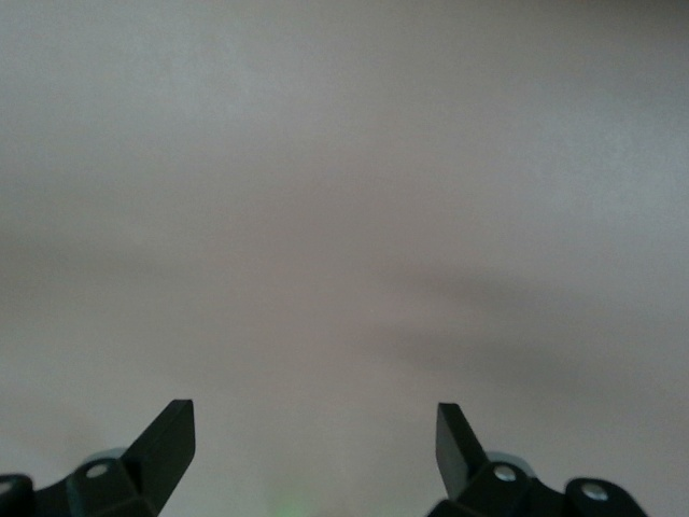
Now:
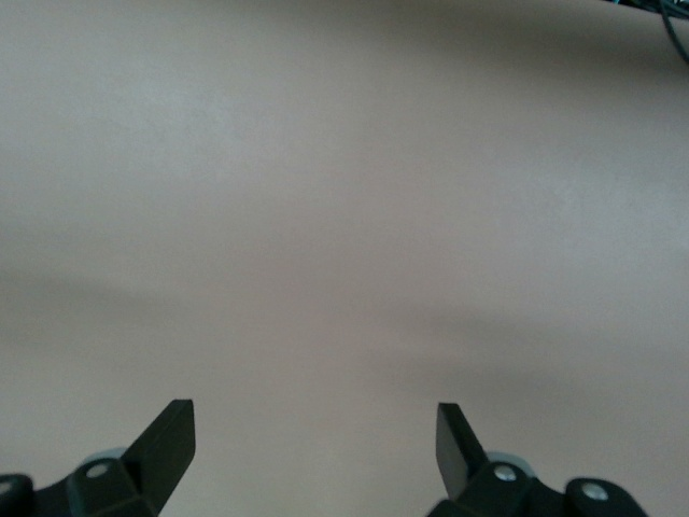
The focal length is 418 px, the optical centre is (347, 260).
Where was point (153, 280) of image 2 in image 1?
[160, 227]
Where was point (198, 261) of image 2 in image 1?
[208, 206]
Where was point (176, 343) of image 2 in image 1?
[185, 294]
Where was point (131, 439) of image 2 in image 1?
[141, 391]
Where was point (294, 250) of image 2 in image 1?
[312, 197]
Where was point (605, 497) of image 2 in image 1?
on the gripper
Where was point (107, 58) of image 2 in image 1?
out of view
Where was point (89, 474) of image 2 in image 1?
on the gripper
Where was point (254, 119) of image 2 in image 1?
[269, 46]
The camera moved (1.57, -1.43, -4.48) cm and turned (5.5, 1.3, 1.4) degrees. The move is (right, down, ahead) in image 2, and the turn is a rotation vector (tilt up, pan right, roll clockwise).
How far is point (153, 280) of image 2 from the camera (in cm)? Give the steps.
In image 1: (160, 227)
Lens distortion: small
With the camera's turn undone = (160, 227) rotated by (-5.5, -1.3, -1.4) degrees = (149, 272)
Disparity in y = 272 − 280 = -8 px, too small to triangulate
Estimated depth ≈ 58.6 cm
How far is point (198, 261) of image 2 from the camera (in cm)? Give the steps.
In image 1: (208, 206)
Lens distortion: small
With the camera's turn undone = (208, 206) rotated by (-5.5, -1.3, -1.4) degrees = (198, 250)
Disparity in y = 250 − 261 = -11 px
Pixels from centre = 250 − 260 = -10 px
Depth = (focal length × move down − pixels from centre × move ahead) / disparity = (418 × (-1.43) − (-10) × (-4.48)) / (-11) = (-597.74 − 44.8) / (-11) = -642.54 / (-11) = 58.4 cm
